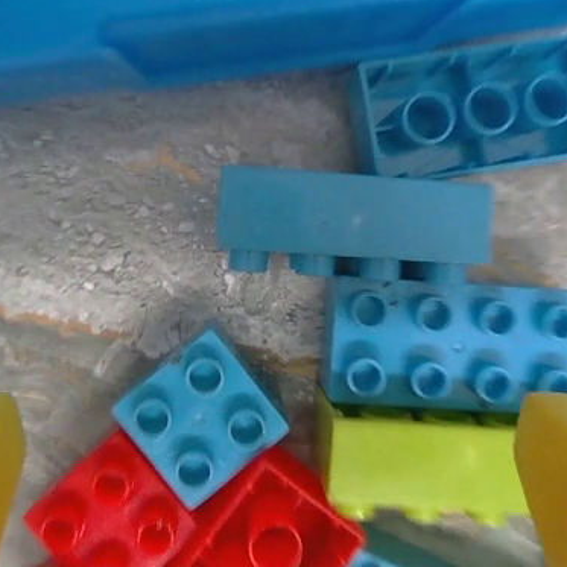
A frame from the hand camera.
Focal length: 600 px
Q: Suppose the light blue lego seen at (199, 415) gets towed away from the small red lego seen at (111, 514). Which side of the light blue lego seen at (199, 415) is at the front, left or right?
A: right
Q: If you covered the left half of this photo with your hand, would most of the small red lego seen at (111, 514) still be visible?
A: no
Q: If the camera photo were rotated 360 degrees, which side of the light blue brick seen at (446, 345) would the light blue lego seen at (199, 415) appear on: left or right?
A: left
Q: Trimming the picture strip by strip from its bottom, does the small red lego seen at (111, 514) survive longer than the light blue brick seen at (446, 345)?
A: no
